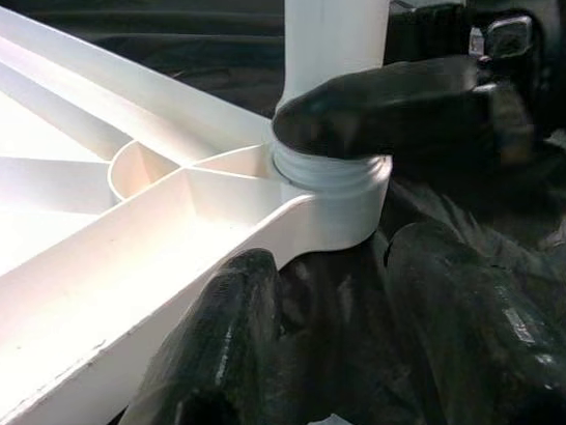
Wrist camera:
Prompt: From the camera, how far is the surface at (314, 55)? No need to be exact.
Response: Roughly 12 centimetres.

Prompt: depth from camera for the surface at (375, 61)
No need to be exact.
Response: Depth: 13 centimetres.

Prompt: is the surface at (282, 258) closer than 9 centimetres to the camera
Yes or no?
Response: No

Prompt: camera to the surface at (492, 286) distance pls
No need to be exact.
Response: Maybe 7 centimetres.

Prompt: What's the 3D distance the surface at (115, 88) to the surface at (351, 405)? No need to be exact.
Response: Just about 22 centimetres.

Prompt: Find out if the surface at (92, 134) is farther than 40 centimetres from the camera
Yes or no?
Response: No

